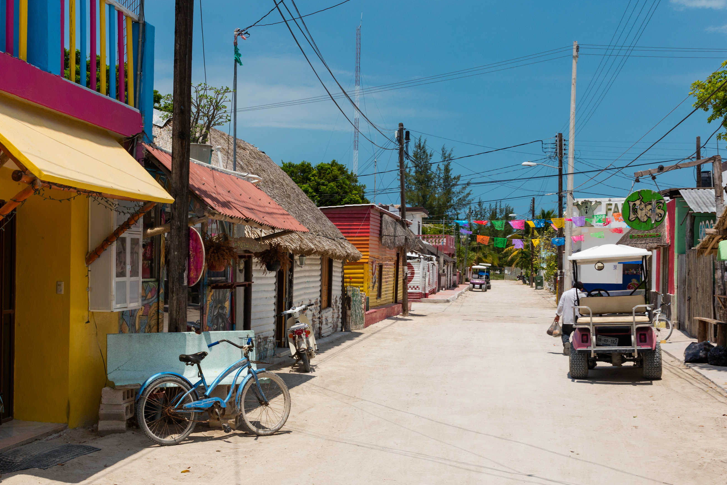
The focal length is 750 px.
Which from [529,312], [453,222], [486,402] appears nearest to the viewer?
[486,402]

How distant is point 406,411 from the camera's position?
392 inches

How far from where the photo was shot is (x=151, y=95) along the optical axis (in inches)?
385

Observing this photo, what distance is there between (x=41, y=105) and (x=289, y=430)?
4487 mm

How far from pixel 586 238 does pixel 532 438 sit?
112 ft

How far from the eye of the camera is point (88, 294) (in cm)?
864

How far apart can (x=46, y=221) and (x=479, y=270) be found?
6279 centimetres

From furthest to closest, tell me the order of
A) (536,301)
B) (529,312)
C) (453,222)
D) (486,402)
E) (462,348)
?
(453,222) → (536,301) → (529,312) → (462,348) → (486,402)

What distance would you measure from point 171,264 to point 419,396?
421cm

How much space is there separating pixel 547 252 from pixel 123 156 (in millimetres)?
58917

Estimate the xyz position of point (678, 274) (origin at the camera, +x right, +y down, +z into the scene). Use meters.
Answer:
(10.03, 1.02, 24.16)

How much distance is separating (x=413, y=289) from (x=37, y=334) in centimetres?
3734

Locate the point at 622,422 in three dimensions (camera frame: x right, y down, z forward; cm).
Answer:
(321, 222, 949)

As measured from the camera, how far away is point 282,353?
16.4m

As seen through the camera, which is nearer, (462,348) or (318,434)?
(318,434)

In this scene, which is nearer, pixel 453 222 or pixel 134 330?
pixel 134 330

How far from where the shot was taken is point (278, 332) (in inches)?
680

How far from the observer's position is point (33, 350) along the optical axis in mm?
8405

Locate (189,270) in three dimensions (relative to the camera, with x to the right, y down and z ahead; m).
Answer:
(-2.31, 0.36, 9.99)

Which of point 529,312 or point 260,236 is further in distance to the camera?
point 529,312

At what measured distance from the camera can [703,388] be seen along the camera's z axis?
1230cm

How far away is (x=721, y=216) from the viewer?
17144 mm

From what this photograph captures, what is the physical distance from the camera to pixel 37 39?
7547 millimetres
